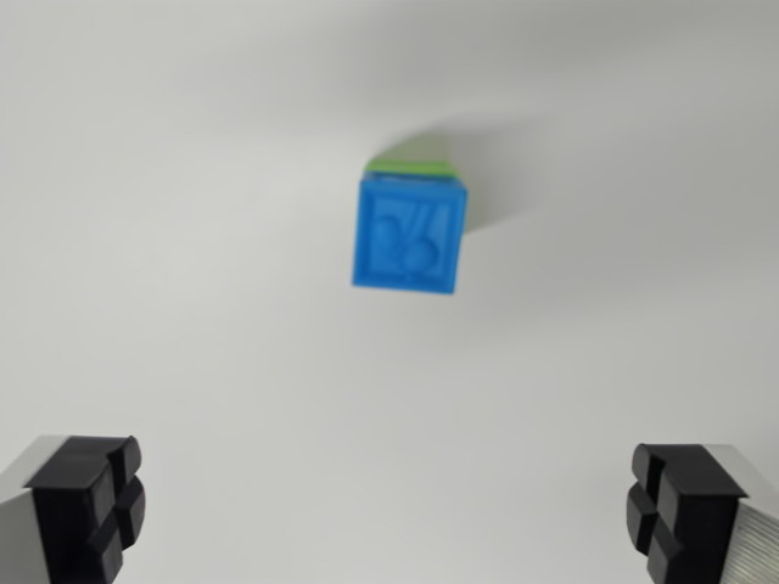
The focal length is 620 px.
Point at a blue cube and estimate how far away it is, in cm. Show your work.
Position in the image: (412, 215)
Edge pixels: (358, 227), (460, 236)
Size in the image = sqrt((460 - 358)^2 + (236 - 227)^2) = 102 px
Actual size: about 5.1 cm
Distance = focal length * actual size / size in the image = 620 * 5.1 / 102 = 31.0 cm
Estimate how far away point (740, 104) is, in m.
0.390
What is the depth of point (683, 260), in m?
0.420
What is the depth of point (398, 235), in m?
0.311
